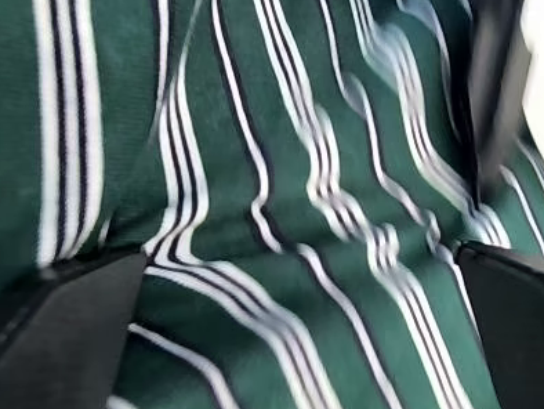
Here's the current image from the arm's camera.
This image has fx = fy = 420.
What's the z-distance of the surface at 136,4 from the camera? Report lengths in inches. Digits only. 3.3
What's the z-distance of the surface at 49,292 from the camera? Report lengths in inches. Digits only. 2.8
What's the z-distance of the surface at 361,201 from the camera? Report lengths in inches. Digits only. 4.9
